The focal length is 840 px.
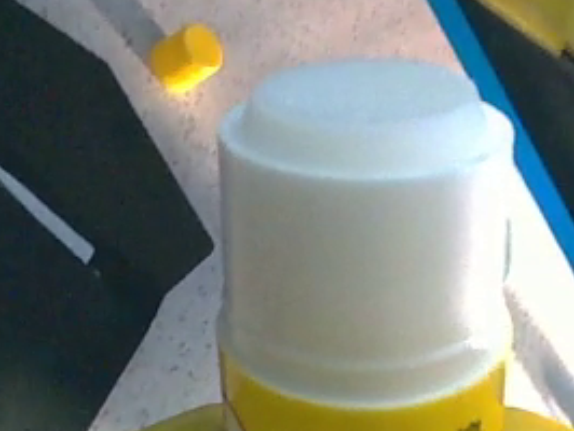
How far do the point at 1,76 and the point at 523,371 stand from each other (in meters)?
0.385

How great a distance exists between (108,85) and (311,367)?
291mm

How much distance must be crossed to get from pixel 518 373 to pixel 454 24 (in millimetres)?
287

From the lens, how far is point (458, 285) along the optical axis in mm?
61

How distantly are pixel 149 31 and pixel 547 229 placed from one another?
38.3 cm

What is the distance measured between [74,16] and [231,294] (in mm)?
340

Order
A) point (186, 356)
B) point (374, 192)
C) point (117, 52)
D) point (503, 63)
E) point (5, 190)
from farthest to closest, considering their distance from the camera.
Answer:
point (503, 63) > point (117, 52) > point (186, 356) > point (5, 190) > point (374, 192)

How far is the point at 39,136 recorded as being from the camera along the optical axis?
0.341 metres

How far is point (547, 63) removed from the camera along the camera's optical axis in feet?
2.232

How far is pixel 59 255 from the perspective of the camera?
331mm

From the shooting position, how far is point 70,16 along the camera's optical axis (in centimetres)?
37.8

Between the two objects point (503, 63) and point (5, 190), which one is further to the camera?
point (503, 63)

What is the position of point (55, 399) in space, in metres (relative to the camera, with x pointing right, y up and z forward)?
(-0.082, -0.065, 0.312)

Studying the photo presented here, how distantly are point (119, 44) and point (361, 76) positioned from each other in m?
0.342

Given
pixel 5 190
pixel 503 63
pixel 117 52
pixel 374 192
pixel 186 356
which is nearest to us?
pixel 374 192

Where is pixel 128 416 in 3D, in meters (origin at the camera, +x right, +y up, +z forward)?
(-0.061, -0.077, 0.336)

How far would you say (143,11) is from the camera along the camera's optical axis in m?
0.413

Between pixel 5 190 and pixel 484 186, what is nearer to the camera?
pixel 484 186

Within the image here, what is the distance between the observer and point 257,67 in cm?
46.2

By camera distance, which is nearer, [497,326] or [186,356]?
[497,326]

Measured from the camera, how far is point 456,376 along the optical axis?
63 millimetres

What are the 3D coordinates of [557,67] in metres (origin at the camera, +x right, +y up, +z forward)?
(0.225, 0.123, 0.677)

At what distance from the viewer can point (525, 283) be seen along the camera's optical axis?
0.603m
